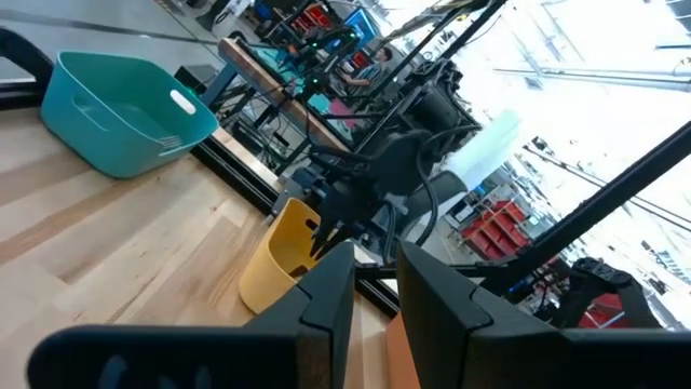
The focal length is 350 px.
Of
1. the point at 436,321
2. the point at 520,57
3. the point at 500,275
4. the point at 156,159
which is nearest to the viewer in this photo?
the point at 436,321

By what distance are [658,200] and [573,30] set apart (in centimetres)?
186.8

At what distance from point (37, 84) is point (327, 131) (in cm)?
132.3

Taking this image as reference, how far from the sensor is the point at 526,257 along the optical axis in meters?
0.659

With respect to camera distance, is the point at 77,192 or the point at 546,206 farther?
the point at 546,206

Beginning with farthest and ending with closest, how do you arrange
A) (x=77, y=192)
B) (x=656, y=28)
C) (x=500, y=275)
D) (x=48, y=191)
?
(x=656, y=28) > (x=500, y=275) > (x=77, y=192) > (x=48, y=191)

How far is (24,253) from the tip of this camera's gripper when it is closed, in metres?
0.327

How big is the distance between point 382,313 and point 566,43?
4115mm

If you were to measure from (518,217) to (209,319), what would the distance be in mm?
4771

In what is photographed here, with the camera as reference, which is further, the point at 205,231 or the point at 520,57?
the point at 520,57

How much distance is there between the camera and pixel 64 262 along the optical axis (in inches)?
11.92

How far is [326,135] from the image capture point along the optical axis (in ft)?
5.386

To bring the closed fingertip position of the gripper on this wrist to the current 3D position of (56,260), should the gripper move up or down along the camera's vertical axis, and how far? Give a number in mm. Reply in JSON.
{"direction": "down", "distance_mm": 36}

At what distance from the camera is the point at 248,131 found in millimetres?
2713

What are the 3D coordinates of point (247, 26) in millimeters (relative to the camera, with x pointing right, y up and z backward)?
(-1399, 2392, -4862)

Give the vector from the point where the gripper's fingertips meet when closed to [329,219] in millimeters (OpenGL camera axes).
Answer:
(-34, -10, -348)

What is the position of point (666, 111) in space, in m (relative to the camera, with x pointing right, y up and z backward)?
(2.711, 0.728, -2.942)

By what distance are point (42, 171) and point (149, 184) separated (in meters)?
0.118

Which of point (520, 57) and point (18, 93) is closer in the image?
point (18, 93)

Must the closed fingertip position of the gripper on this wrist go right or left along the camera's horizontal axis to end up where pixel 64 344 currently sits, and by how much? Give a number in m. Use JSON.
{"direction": "left", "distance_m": 0.038}

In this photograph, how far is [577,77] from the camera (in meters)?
3.668

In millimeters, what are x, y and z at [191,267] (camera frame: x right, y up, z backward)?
(-184, -82, -410)

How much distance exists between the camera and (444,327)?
0.067 m

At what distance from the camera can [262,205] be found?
2.066 ft

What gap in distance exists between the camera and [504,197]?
458.9 cm

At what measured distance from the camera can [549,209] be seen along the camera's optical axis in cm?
433.9

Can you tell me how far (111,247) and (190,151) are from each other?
277 millimetres
